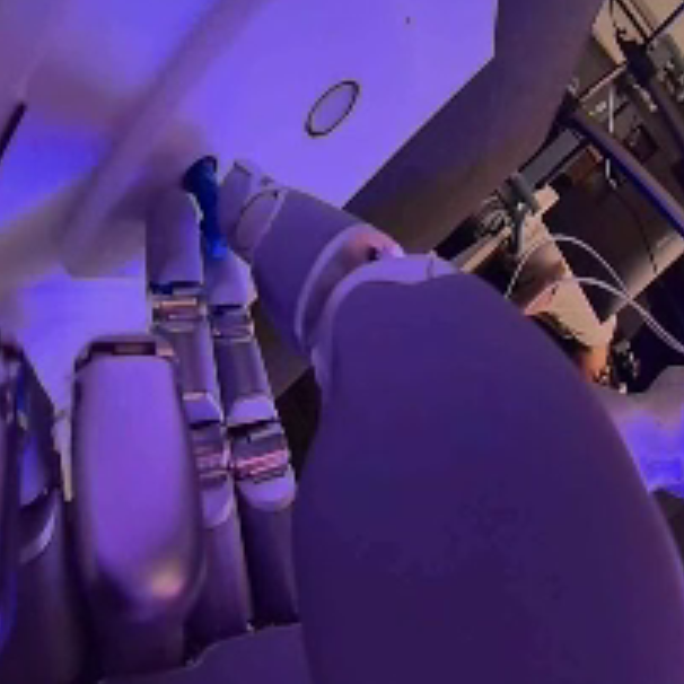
[INFO] the spot at pixel (262, 35) distance from lens (centimetres): 10.6
[INFO] sensor-to-spot at pixel (597, 215) distance (centimetres): 130.5
[INFO] depth of the spot at pixel (113, 218) (centimetres): 11.9
[INFO] the spot at pixel (55, 231) z distance from camera (centimetres): 10.9
[INFO] the spot at pixel (8, 309) z-depth (centimetres): 11.5
[INFO] the spot at pixel (414, 231) or the spot at pixel (540, 38) farther away: spot at pixel (414, 231)
[INFO] true distance the spot at pixel (262, 35) to the spot at pixel (540, 38) (centimetres): 23.7
[INFO] the spot at pixel (55, 231) to the spot at pixel (113, 218) dist (centimetres): 1.7
